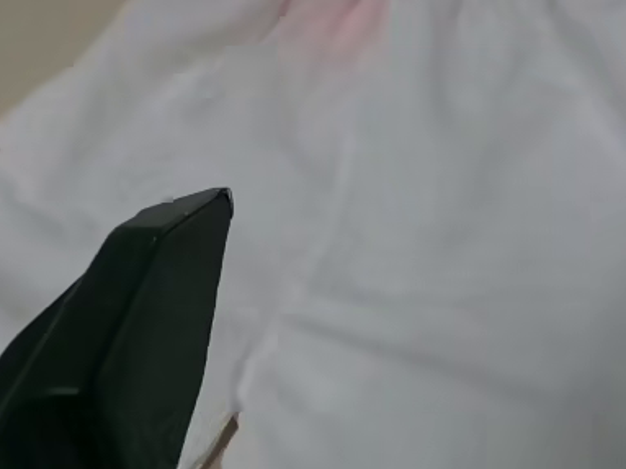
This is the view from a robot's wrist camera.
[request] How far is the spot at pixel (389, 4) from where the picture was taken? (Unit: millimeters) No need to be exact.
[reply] 339 millimeters
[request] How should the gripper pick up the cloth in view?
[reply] Pinch a fold gently
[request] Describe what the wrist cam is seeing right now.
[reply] A dark gripper finger reaches in from the lower left over a pale, wrinkled piece of fabric with a pinkish patch near the top.
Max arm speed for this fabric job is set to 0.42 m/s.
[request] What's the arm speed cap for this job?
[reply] The arm speed is capped at 0.42 m/s.
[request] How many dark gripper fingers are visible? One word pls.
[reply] One
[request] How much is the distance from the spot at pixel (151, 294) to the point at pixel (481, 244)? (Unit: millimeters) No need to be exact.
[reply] 198 millimeters
